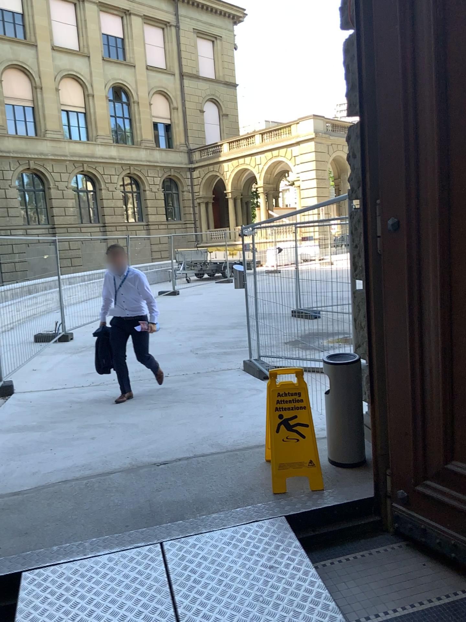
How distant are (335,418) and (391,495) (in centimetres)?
58

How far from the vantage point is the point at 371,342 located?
251 centimetres

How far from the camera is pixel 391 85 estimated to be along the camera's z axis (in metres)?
2.19

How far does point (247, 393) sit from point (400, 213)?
305 cm

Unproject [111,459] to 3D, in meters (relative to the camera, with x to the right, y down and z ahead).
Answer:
(-0.79, 1.02, 3.39)

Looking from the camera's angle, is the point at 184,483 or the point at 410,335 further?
the point at 184,483

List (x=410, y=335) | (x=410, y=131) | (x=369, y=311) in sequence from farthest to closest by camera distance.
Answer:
(x=369, y=311)
(x=410, y=335)
(x=410, y=131)

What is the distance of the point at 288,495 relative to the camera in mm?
2709

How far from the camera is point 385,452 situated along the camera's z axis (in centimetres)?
254

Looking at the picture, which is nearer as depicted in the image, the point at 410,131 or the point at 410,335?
the point at 410,131

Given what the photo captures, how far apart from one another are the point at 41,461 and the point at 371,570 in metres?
2.22

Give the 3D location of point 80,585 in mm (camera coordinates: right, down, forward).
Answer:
(-624, 1155, 2123)

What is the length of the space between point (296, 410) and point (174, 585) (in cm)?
112

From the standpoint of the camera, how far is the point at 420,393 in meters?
2.27

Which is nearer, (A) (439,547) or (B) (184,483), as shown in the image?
(A) (439,547)

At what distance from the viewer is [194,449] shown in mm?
3455

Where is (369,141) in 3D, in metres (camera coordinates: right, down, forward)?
(0.62, -0.73, 2.33)

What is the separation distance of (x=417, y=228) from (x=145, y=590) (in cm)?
187

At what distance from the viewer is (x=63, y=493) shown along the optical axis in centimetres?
293

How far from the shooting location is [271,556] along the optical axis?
7.34 ft

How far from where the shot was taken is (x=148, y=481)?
2998 millimetres

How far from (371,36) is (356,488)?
2.21 m

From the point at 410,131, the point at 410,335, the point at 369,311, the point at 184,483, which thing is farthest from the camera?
the point at 184,483
